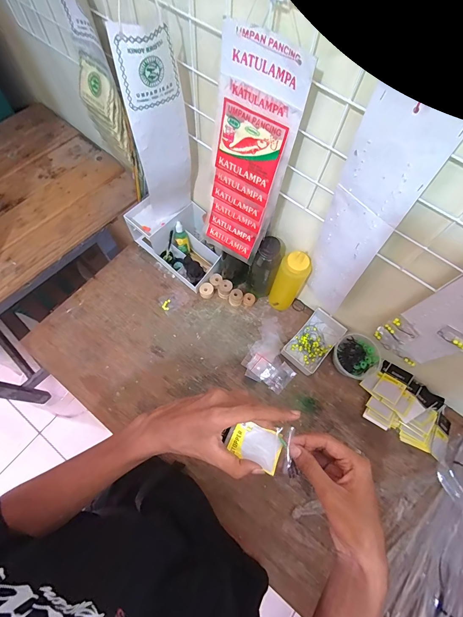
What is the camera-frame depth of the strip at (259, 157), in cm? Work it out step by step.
Edges: (270, 32), (248, 264)
Real size parallel to the image plane ≈ 36.4 cm
Size in pixels = sqrt((270 - 248)^2 + (264 - 32)^2) = 233 px
Focal length ≈ 300 px
Distance from the camera = focal length * real size / size in pixels = 300 * 36.4 / 233 = 46.9 cm
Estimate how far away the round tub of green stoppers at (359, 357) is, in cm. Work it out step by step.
Edges: (332, 357), (381, 357)
Real size parallel to the image plane ≈ 10.7 cm
Size in pixels = 381 - 332 = 49 px
Distance from the camera = focal length * real size / size in pixels = 300 * 10.7 / 49 = 65.5 cm
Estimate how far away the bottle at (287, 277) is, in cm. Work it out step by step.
Edges: (303, 251), (274, 309)
Real size parallel to the image plane ≈ 14.0 cm
Size in pixels = sqrt((303 - 274)^2 + (309 - 251)^2) = 65 px
Distance from the camera = focal length * real size / size in pixels = 300 * 14.0 / 65 = 64.6 cm
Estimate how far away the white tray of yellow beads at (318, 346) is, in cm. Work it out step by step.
Edges: (332, 317), (294, 365)
Real size parallel to the image plane ≈ 14.3 cm
Size in pixels = sqrt((332 - 294)^2 + (365 - 317)^2) = 61 px
Distance from the camera = focal length * real size / size in pixels = 300 * 14.3 / 61 = 70.3 cm
